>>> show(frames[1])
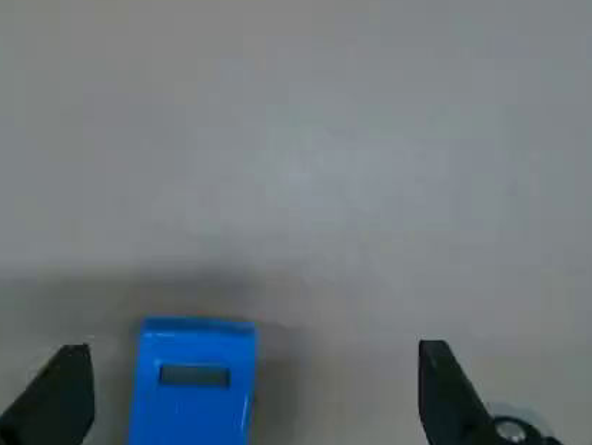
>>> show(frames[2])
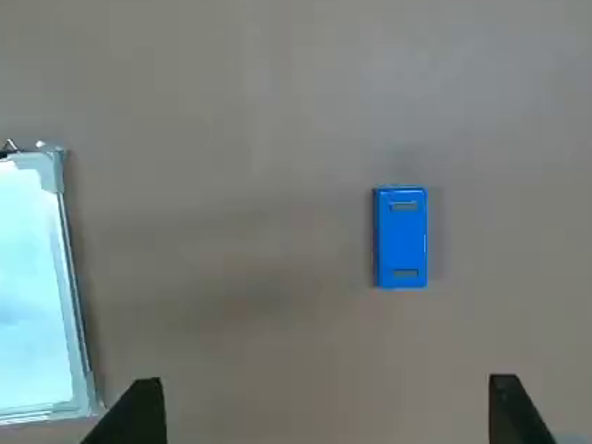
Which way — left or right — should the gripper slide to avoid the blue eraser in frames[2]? left
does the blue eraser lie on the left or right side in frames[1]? left
